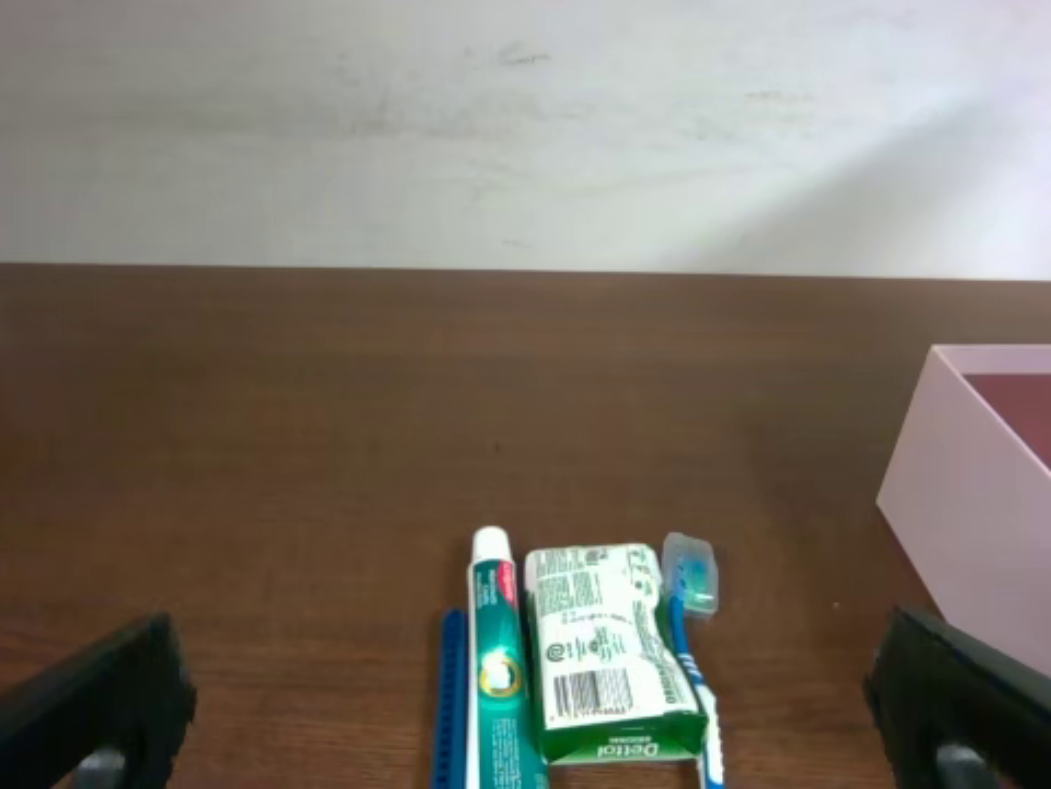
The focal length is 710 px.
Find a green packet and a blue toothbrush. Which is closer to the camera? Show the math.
Green packet: at (618, 713), depth ≈ 23.4 cm
Blue toothbrush: at (688, 555), depth ≈ 32.0 cm
Depths: 23.4 < 32.0
Closer to the camera: green packet
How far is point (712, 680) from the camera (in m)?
0.281
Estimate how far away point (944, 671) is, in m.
0.080
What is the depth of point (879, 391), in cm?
46.4
